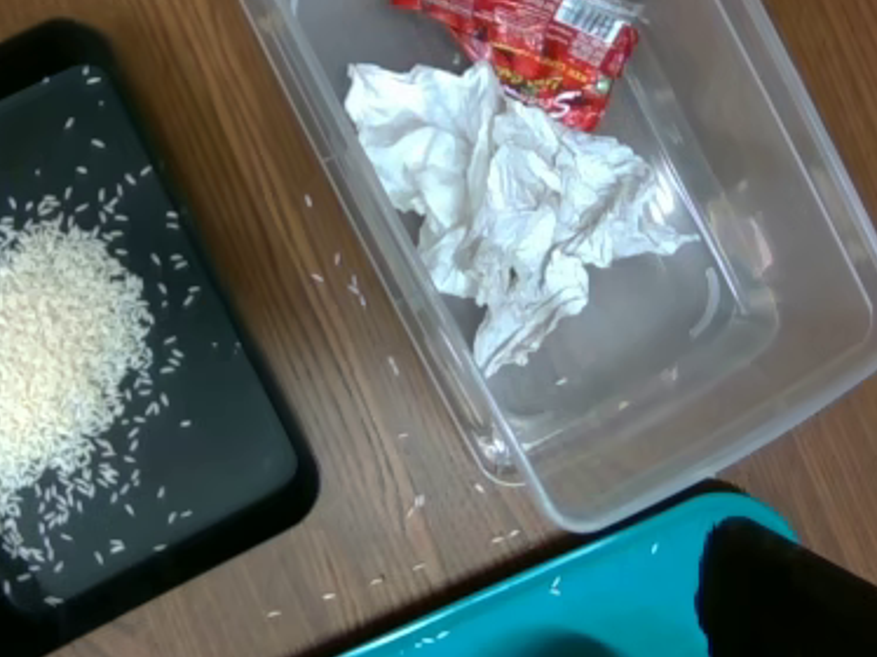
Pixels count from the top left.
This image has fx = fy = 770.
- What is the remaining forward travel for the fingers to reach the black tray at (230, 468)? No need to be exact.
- The black tray at (230, 468): 0.25 m.
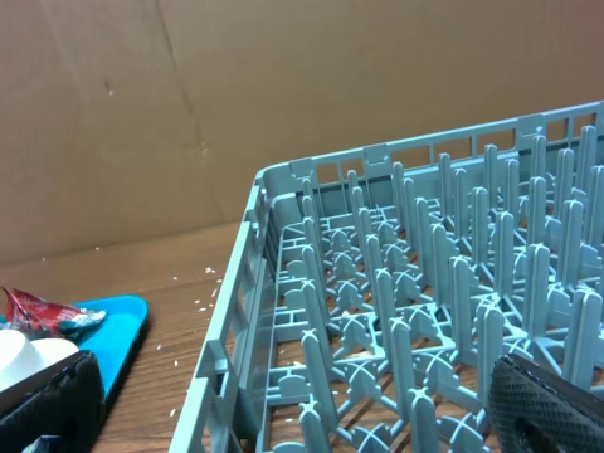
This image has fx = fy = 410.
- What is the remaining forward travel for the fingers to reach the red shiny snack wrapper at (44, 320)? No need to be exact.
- The red shiny snack wrapper at (44, 320): 0.28 m.
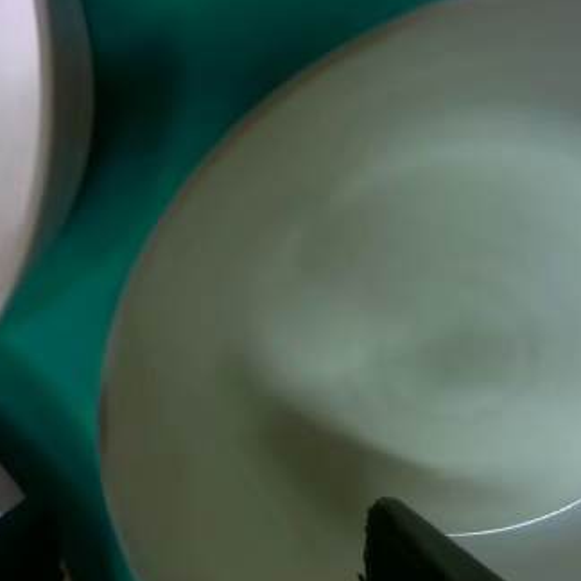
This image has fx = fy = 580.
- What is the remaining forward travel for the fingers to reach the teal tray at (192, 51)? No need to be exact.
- The teal tray at (192, 51): 0.05 m.
